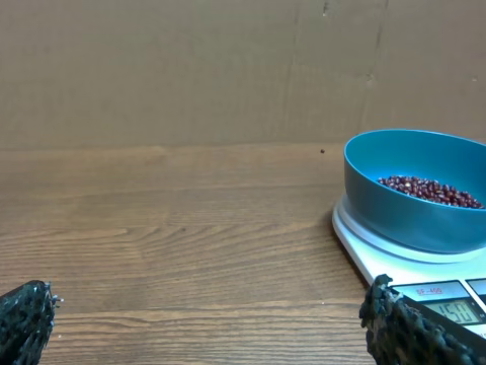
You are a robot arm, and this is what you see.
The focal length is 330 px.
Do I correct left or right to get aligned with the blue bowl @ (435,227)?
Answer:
The blue bowl @ (435,227) lies to the gripper's right.
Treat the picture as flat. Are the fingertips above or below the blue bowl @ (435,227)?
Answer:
In the picture, the fingertips are below the blue bowl @ (435,227).
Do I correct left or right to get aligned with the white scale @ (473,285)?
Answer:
The white scale @ (473,285) lies to the gripper's right.
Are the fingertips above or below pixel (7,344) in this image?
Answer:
The fingertips appear above pixel (7,344) in the image.
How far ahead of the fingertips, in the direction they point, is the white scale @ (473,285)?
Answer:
Counting only the direction the gripper points, the white scale @ (473,285) is ahead of the jaw tips by 15.1 centimetres.
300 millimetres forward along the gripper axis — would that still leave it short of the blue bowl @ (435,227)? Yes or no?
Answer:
no
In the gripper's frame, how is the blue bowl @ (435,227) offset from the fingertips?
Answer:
The TCP reaches the blue bowl @ (435,227) after a tool-frame translation of 18.6 centimetres to the right, 8.1 centimetres down and 15.8 centimetres forward.
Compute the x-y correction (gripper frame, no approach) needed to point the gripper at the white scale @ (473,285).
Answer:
The in-plane displacement from the gripper axis to the white scale @ (473,285) amounts to 23.3 centimetres to the right and 13.8 centimetres down.
